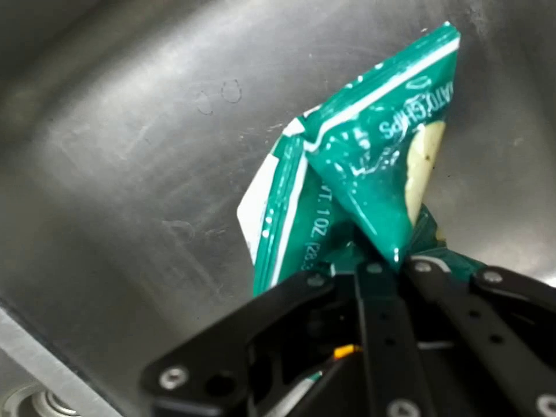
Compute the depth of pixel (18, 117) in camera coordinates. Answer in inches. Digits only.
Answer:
12.5
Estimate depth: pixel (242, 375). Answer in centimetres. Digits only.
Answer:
8.6
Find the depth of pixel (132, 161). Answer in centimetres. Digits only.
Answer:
34.7
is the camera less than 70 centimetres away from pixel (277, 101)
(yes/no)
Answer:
Yes.
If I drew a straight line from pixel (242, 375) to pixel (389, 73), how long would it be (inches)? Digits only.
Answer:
3.5
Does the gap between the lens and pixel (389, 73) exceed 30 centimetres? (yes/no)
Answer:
No.
